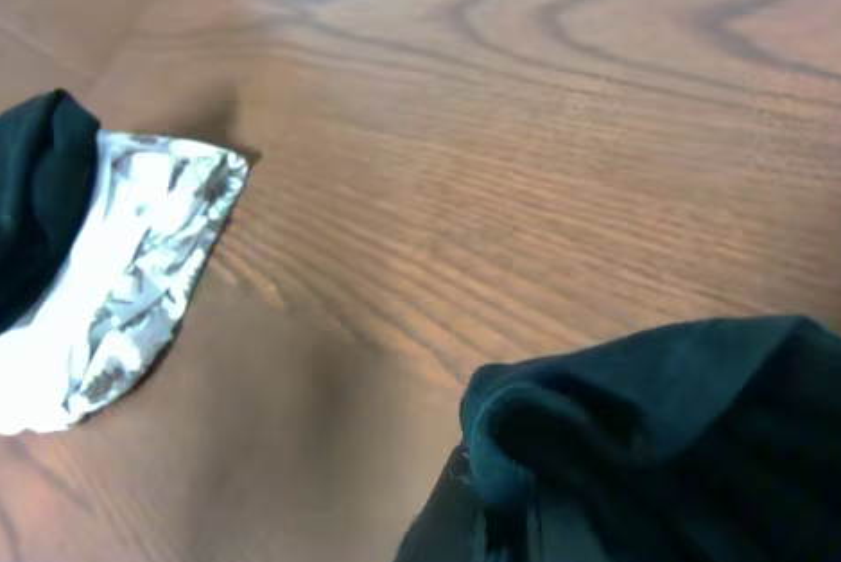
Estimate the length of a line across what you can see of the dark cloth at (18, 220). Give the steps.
Real size ≈ 14.8 cm
Edges: (18, 105), (18, 316)
Size in the image = 316 − 105 = 211 px
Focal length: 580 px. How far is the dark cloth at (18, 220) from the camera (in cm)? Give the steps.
Depth = focal length × real size ÷ size in the image = 580 × 14.8 ÷ 211 = 40.7 cm
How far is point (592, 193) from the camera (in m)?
0.318
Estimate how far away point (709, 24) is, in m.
0.327
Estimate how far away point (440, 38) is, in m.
0.428
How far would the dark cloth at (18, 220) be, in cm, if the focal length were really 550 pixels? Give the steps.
Depth = focal length × real size ÷ size in the image = 550 × 14.8 ÷ 211 = 38.6 cm
